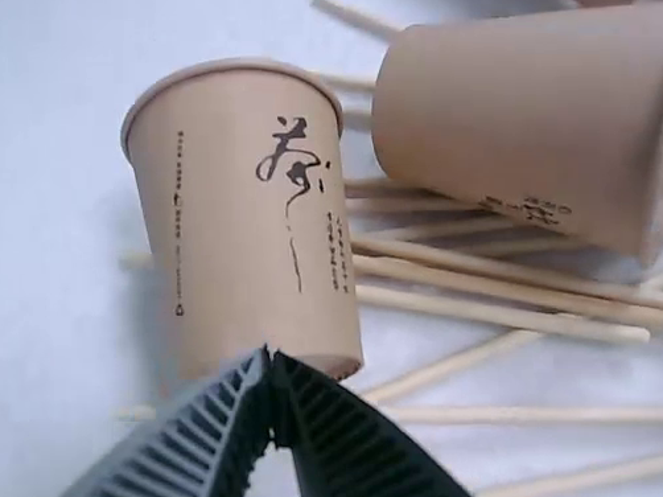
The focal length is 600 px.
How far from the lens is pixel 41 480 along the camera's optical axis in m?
0.19

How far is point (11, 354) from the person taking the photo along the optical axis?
0.21 meters

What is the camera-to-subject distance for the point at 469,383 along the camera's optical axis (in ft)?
0.60

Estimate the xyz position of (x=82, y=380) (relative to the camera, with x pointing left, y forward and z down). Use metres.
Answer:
(0.085, 0.202, 0.045)

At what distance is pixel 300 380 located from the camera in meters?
0.12

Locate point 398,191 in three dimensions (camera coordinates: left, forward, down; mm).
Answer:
(-23, 209, -20)

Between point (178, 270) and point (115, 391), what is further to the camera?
point (115, 391)

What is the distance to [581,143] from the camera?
14.0cm

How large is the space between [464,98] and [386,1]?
0.327 ft

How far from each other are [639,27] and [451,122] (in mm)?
46

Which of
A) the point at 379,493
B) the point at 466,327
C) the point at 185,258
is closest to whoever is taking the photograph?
the point at 379,493

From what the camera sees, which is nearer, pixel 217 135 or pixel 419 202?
pixel 217 135

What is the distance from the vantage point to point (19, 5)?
0.27 metres

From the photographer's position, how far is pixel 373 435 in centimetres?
10.2

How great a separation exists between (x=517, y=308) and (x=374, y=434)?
9.9 cm

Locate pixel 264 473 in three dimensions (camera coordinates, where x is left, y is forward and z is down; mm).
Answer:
(20, 180, 67)

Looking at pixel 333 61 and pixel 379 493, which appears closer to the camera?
pixel 379 493

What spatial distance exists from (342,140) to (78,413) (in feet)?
0.43

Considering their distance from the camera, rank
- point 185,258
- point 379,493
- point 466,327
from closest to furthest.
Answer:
point 379,493 → point 185,258 → point 466,327

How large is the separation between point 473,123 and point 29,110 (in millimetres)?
190

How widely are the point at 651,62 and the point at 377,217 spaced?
97 millimetres

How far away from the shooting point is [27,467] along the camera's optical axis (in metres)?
0.19

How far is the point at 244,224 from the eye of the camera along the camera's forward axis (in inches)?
5.61
